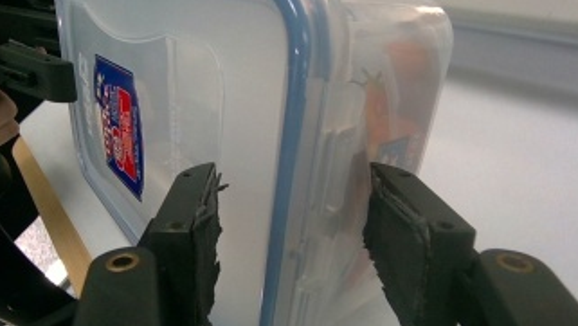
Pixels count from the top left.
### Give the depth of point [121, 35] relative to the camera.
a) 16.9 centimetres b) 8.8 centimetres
a)

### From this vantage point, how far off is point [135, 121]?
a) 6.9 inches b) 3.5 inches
a)

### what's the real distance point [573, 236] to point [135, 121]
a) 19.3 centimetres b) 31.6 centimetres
a)

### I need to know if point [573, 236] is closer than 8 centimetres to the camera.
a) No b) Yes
a)

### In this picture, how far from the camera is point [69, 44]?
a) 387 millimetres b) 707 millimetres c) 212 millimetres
c)

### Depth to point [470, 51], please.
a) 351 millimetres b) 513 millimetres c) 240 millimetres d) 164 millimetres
c)

